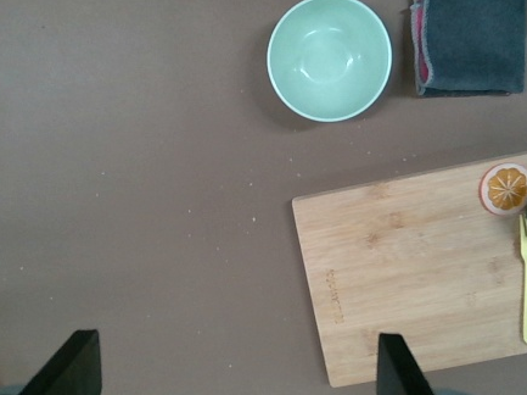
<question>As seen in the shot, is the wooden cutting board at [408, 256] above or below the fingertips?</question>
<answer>above</answer>
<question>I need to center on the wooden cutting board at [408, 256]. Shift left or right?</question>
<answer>right</answer>
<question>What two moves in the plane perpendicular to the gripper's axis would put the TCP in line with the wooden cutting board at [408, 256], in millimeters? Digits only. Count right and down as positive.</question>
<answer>(165, 77)</answer>
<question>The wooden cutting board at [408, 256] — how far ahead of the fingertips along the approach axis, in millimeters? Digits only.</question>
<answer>358</answer>
